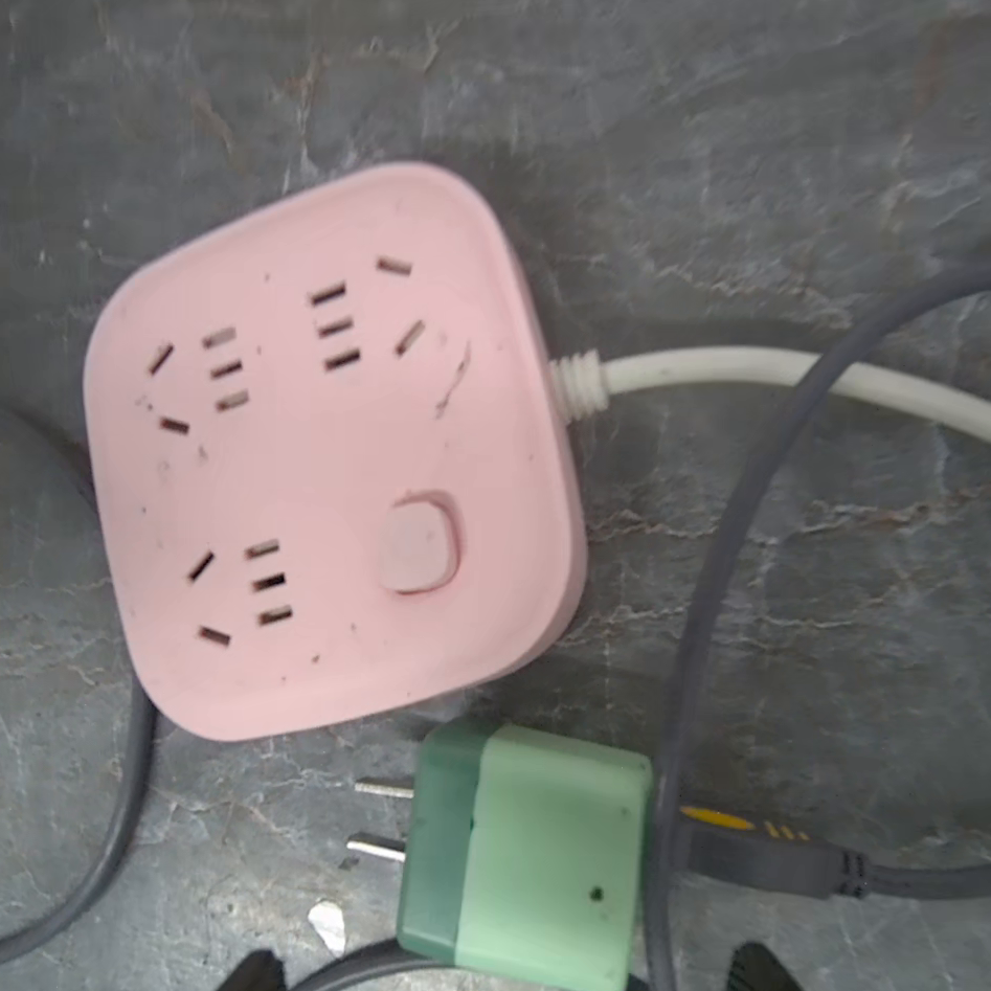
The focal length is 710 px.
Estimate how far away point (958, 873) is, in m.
0.133
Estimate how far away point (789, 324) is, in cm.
14.6
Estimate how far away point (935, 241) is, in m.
0.140
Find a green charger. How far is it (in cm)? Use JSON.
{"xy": [522, 870], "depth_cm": 12.9}
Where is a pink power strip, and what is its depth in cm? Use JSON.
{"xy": [333, 451], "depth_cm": 13.5}
